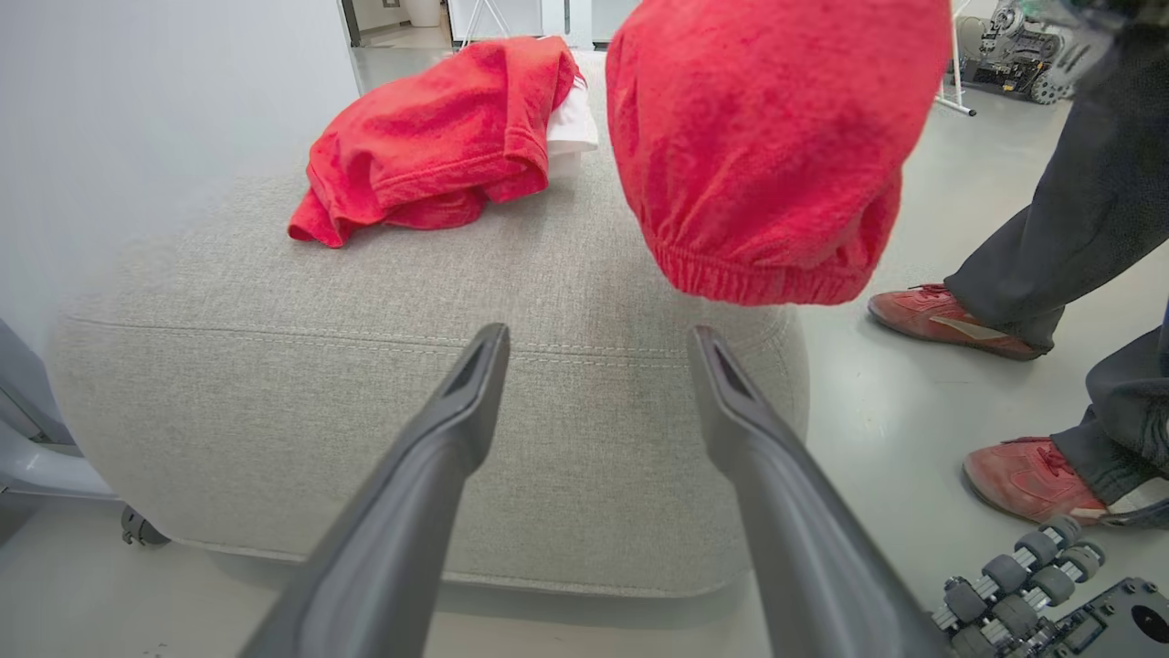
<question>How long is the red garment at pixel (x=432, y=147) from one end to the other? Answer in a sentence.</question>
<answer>I'd put the red garment at pixel (x=432, y=147) at 20.1 centimeters.</answer>
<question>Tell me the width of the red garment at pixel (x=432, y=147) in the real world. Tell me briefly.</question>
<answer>The red garment at pixel (x=432, y=147): about 10.9 centimeters.</answer>
